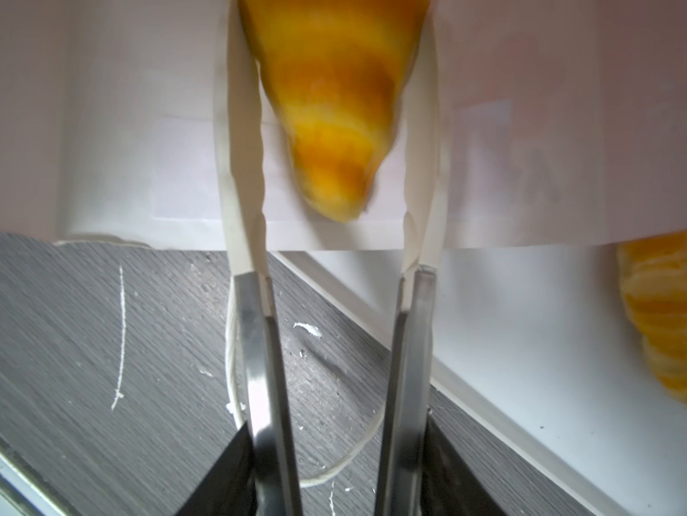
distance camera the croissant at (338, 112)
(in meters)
0.093 meters.
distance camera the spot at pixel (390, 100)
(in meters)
0.099 meters.
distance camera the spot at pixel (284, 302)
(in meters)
0.158 meters.
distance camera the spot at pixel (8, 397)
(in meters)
0.168 meters.
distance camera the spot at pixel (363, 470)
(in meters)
0.164 meters.
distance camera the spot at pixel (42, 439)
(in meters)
0.170 meters.
